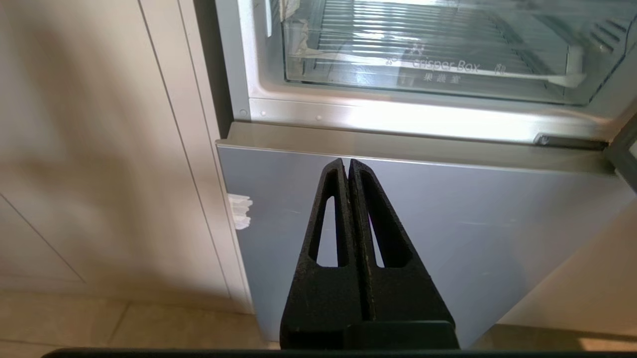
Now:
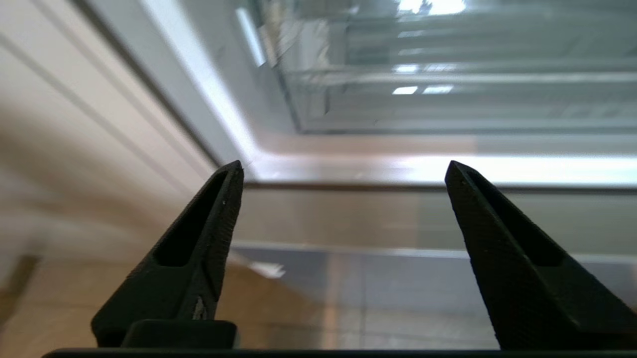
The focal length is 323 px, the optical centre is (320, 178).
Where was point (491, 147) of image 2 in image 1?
[398, 100]
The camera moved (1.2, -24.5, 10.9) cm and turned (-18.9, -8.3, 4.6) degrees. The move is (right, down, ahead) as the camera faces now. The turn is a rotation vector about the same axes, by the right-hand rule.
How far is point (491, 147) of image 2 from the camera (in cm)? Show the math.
Same point in image 1: (398, 100)
Lens distortion: small
With the camera's turn undone = (398, 100) rotated by (18.9, 8.3, -4.6) degrees = (454, -46)
Disparity in y = -46 − 147 = -193 px
Pixels from centre = -46 − 178 = -224 px
Depth = (focal length × move down − pixels from centre × move ahead) / disparity = (323 × (-24.5) − (-224) × 10.9) / (-193) = (-7913.5 − (-2441.6)) / (-193) = -5471.9 / (-193) = 28.4 cm
